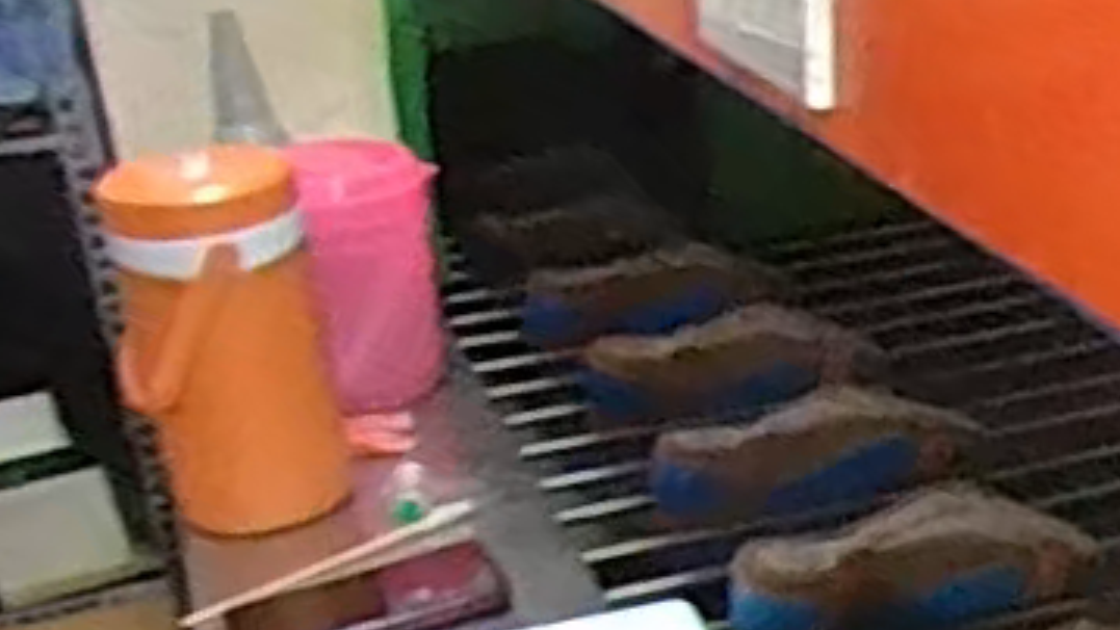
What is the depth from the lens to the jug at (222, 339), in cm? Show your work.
Edge pixels: (180, 152), (259, 535)
Real span parallel to the image plane ≈ 24.1 cm
Apparent span = √((259 − 180)² + (535 − 152)²) = 391 px
Focal length ≈ 1750 px
Depth = focal length × real span / apparent span = 1750 × 24.1 / 391 = 107.9 cm
